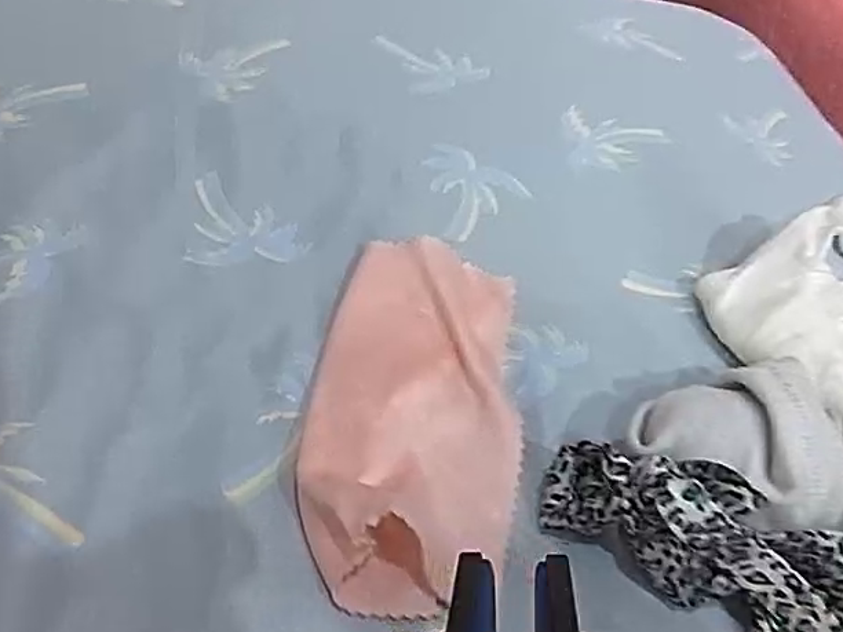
[request] So in this shot, is the pink cloth located at (413, 412) right or left of the leopard-print scrap?
A: left B: right
[reply] A
[request] The pink cloth located at (413, 412) is fixed in place; which horizontal direction should the grey sock be shifted to reach it?
A: right B: left
[reply] B
[request] The gripper's maximum opening is 4 cm. Is the pink cloth located at (413, 412) too wide to go between the fingers?
A: Yes B: No
[reply] A
[request] Down or up: in the picture, where is the pink cloth located at (413, 412) compared with the leopard-print scrap?
A: down B: up
[reply] B
